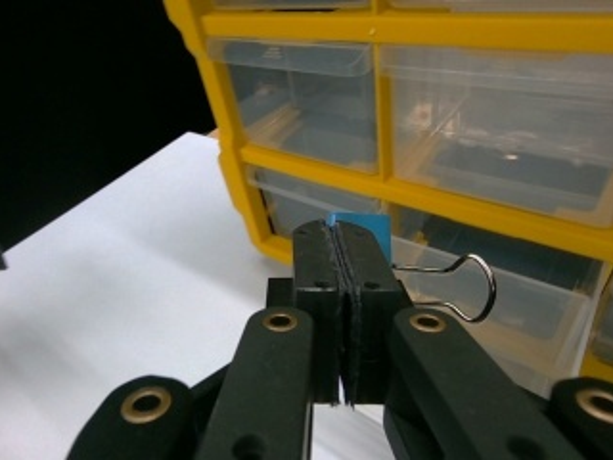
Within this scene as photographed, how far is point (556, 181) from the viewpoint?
197 millimetres

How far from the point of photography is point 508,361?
0.888 ft

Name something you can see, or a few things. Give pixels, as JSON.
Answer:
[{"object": "blue binder clip", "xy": [370, 223]}]

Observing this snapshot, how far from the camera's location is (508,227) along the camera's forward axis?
22.1cm

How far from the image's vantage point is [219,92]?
0.288 m

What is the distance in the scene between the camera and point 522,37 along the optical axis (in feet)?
0.534

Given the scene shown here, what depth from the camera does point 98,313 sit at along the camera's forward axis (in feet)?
1.244

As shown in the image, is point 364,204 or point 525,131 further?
point 364,204

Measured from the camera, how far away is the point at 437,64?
0.615 feet

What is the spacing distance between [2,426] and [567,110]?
41.5cm

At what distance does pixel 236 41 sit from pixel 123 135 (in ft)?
2.805

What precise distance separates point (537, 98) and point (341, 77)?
0.099 metres

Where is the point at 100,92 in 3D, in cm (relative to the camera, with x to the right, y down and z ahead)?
(-46.7, -31.0, 92.4)

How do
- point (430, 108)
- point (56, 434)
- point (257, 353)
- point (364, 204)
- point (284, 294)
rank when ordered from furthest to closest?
1. point (56, 434)
2. point (364, 204)
3. point (430, 108)
4. point (284, 294)
5. point (257, 353)

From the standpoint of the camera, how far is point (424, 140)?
0.740 ft

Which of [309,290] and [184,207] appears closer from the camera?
[309,290]

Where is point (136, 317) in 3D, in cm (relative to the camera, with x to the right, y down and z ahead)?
(-15.2, 7.8, 36.8)

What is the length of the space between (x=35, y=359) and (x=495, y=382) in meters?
0.402
